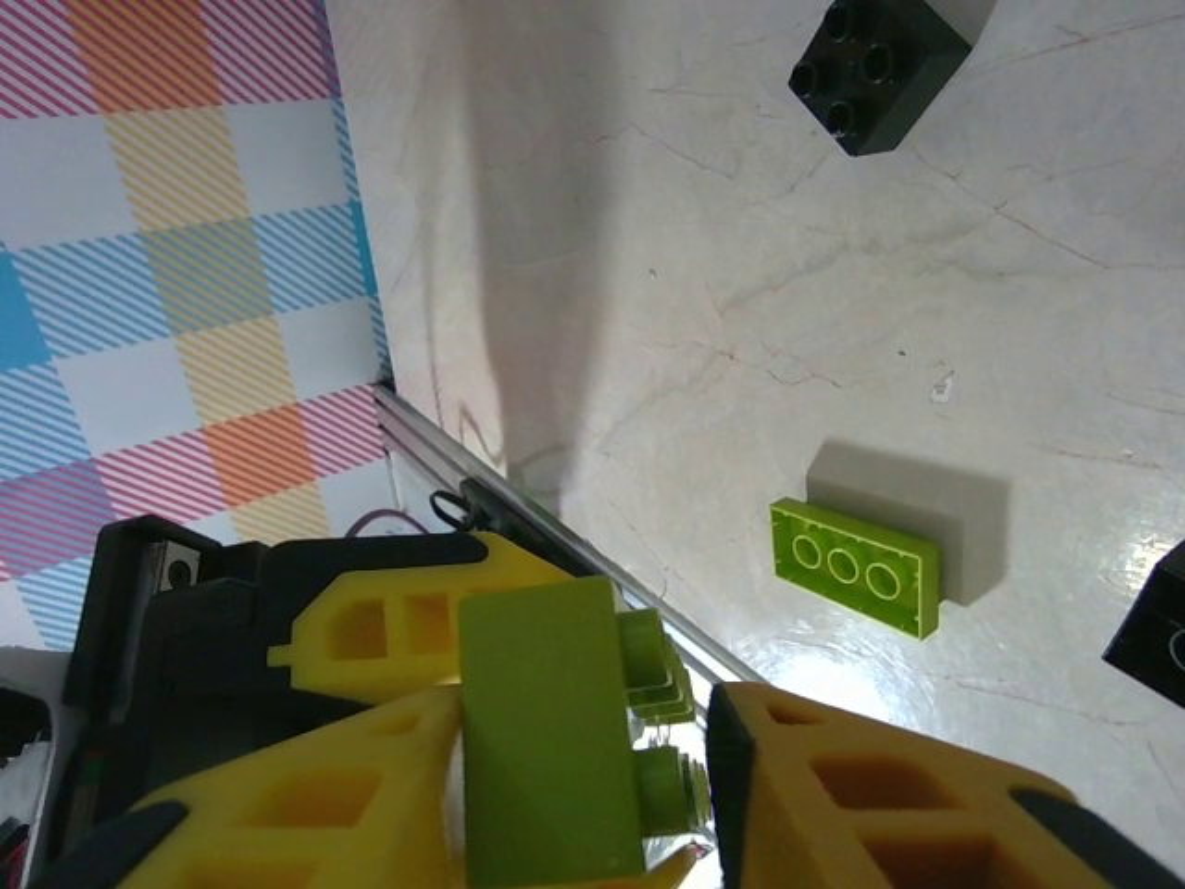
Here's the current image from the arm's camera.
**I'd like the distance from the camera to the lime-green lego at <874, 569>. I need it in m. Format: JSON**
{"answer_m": 0.25}

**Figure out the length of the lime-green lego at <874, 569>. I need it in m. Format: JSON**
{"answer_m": 0.06}

